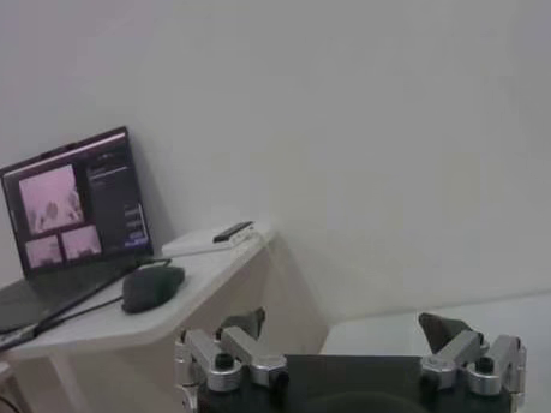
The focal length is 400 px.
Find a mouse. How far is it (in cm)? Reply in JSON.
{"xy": [151, 285], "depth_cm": 48.1}
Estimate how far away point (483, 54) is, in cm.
56.2
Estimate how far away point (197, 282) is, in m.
0.53
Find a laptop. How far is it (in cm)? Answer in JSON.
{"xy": [71, 190], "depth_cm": 78.9}
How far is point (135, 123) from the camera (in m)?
0.74
